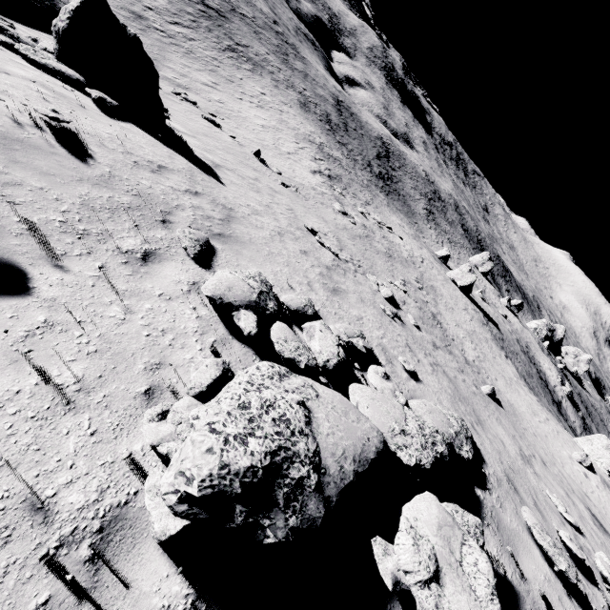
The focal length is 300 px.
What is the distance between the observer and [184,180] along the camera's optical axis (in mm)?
8734

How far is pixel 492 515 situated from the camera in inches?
221

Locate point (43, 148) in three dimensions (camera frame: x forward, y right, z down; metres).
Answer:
(5.68, -4.87, -2.92)

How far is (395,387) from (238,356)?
10.5ft

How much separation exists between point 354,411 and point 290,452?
1495 millimetres

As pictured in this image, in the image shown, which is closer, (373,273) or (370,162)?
(373,273)

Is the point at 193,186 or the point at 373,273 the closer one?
the point at 193,186

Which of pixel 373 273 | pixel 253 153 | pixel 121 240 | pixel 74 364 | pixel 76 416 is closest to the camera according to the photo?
pixel 76 416

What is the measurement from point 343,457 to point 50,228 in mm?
5491

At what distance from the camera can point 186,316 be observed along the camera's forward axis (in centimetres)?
481

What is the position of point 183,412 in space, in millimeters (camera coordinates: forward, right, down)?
(3352, -1335, 1178)

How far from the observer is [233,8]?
50.0 meters

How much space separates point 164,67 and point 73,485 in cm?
3262

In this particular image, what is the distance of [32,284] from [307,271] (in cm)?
678

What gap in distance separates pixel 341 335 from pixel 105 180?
587cm

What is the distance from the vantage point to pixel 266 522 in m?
2.85

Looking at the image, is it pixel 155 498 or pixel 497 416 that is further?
pixel 497 416

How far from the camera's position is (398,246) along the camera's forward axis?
28.9m

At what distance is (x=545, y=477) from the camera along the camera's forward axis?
383 inches

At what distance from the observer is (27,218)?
15.1 ft

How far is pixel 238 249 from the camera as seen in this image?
25.2ft

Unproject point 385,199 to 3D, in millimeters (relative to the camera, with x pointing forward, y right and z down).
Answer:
(55344, 14614, -19111)

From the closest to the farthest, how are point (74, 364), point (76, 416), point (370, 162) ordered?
1. point (76, 416)
2. point (74, 364)
3. point (370, 162)
